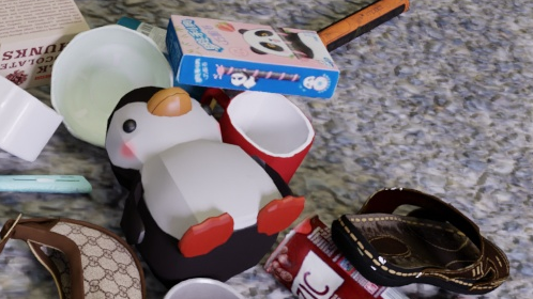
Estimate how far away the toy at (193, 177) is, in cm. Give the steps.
Opposite edges: (110, 115), (265, 255)
Actual span parallel to the image plane ≈ 18.5 cm
Span in pixels = √((265 - 110)² + (255 - 115)²) = 209 px
Focal length ≈ 980 px
Distance = focal length · actual span / span in pixels = 980 · 18.5 / 209 = 86.7 cm
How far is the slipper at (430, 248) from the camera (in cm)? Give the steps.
Opposite edges: (330, 231), (503, 252)
Actual span parallel to the image plane ≈ 16.1 cm
Span in pixels = √((503 - 330)² + (252 - 231)²) = 174 px
Distance = focal length · actual span / span in pixels = 980 · 16.1 / 174 = 90.7 cm
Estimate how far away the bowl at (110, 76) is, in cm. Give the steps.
Opposite edges: (62, 121), (153, 40)
Actual span parallel to the image plane ≈ 11.7 cm
Span in pixels = √((153 - 62)² + (121 - 40)²) = 122 px
Distance = focal length · actual span / span in pixels = 980 · 11.7 / 122 = 94.0 cm
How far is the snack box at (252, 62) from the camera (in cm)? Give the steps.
Opposite edges: (167, 50), (337, 66)
Actual span parallel to the image plane ≈ 16.4 cm
Span in pixels = √((337 - 167)² + (66 - 50)²) = 171 px
Distance = focal length · actual span / span in pixels = 980 · 16.4 / 171 = 94.0 cm
